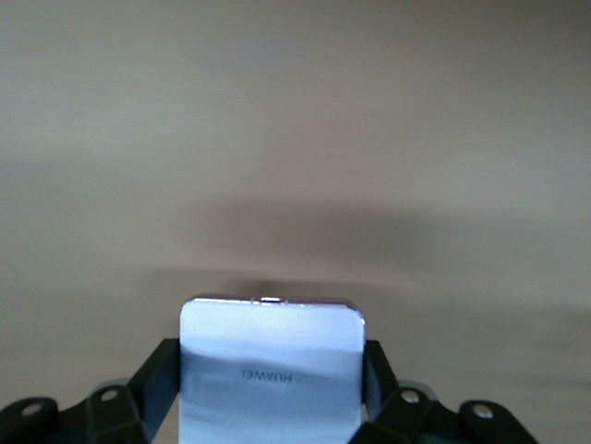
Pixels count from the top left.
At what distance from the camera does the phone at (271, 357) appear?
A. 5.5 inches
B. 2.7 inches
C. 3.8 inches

A. 5.5 inches

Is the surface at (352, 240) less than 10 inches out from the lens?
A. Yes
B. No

A. Yes

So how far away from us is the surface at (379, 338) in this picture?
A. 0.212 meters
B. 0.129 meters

A. 0.212 meters

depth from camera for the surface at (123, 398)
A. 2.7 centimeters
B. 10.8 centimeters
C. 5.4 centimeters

B. 10.8 centimeters

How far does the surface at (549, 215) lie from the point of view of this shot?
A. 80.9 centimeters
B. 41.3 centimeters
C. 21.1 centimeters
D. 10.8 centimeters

C. 21.1 centimeters

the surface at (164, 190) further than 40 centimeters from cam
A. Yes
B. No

B. No

